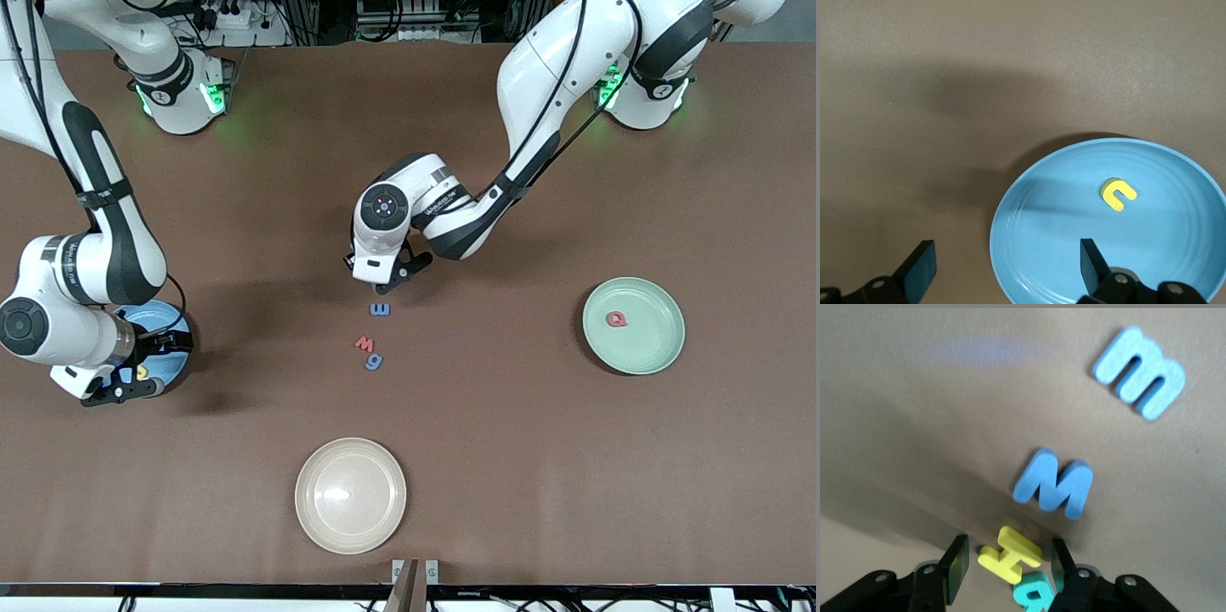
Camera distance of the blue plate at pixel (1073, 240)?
Approx. 22.5 centimeters
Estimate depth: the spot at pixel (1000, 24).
Approx. 18.5 centimeters
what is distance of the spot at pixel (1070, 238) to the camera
Approx. 22.5 centimeters
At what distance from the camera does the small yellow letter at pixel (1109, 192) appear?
Approx. 20.3 centimeters
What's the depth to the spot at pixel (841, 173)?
Approx. 22.9 centimeters
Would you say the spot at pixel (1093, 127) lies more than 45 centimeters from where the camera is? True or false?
False
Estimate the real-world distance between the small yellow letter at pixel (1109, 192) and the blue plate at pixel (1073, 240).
Approx. 5.9 centimeters
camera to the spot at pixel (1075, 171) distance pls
Approx. 20.6 centimeters
